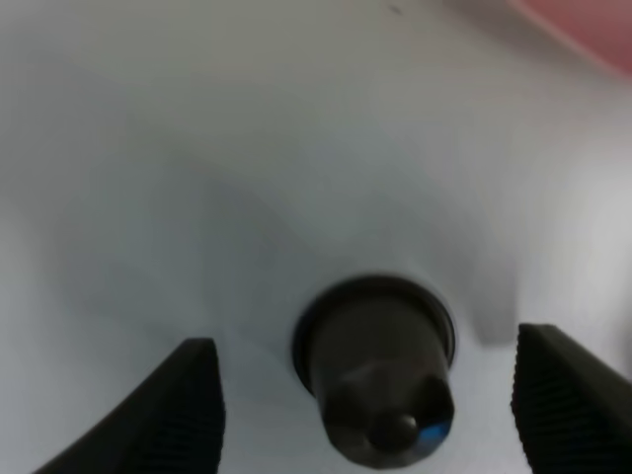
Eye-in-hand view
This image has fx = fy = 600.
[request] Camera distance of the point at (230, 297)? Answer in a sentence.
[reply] Along the camera's viewing axis, the point at (230, 297) is 12.4 centimeters out.
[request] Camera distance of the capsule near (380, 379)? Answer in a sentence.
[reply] Along the camera's viewing axis, the capsule near (380, 379) is 9.8 centimeters out.
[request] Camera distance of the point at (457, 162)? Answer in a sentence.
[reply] Along the camera's viewing axis, the point at (457, 162) is 12.0 centimeters out.
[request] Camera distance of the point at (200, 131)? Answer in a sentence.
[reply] Along the camera's viewing axis, the point at (200, 131) is 11.4 centimeters out.
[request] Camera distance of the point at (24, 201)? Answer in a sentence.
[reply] Along the camera's viewing axis, the point at (24, 201) is 11.5 centimeters out.
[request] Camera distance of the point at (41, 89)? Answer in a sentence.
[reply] Along the camera's viewing axis, the point at (41, 89) is 10.9 centimeters out.
